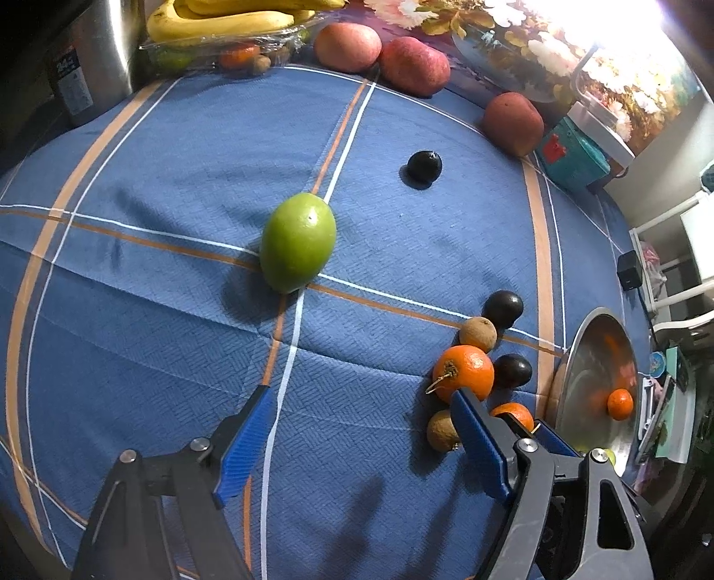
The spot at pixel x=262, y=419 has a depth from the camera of 9.5 cm.
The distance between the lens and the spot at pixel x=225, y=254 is 13.9 cm.
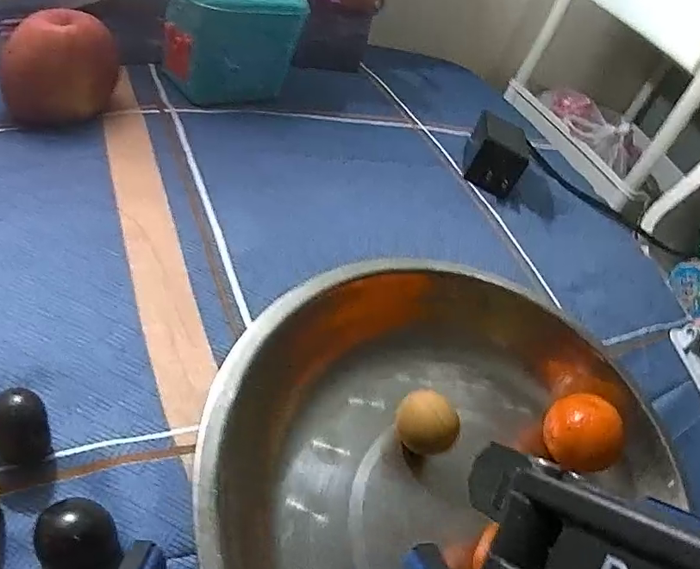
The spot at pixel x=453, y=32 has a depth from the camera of 57.1 cm.
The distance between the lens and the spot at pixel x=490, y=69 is 62.9 cm.
